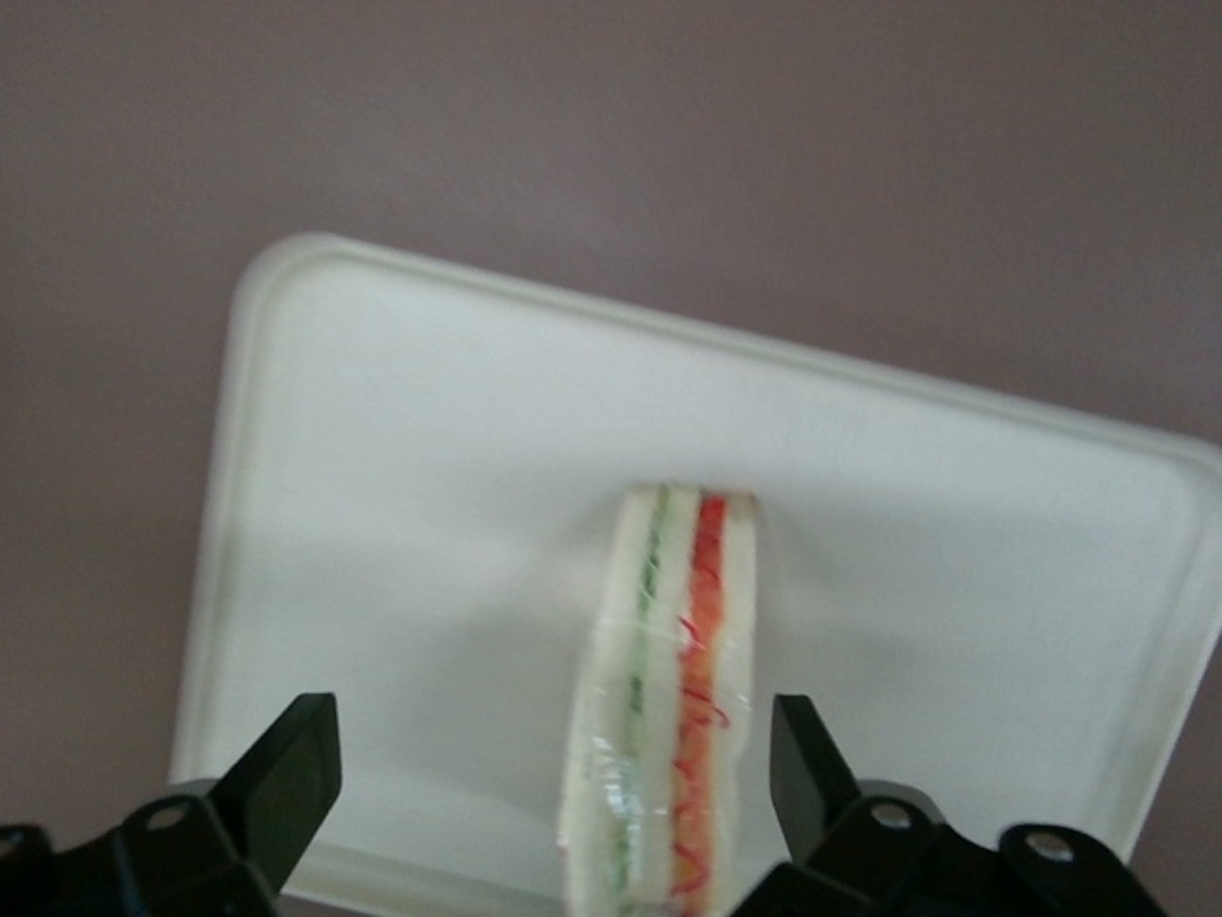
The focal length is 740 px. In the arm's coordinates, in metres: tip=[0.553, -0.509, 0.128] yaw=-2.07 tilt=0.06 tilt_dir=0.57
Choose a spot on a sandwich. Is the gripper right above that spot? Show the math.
Sandwich: pixel (669, 705)
Spot straight below the gripper: (598, 559)
Error right in the image ~ 0.025 m
Error up in the image ~ -0.029 m
Image right, in the arm's axes = (cos(yaw), sin(yaw)) = (cos(-2.07), sin(-2.07)) = (-0.479, -0.878)
Image up, in the arm's axes = (-sin(yaw), cos(yaw)) = (0.878, -0.479)
Move = error right * image right + error up * image up = 0.025 * (-0.479, -0.878) + (-0.029) * (0.878, -0.479) = (-0.037, -0.008) m
Goal = tip + move = (0.553, -0.509) + (-0.037, -0.008) = (0.516, -0.517) m
Distance to move = sqrt((-0.037)**2 + (-0.008)**2) = 0.038 m
Lined up (within 0.02 m)? 0.038 >= 0.02, so no
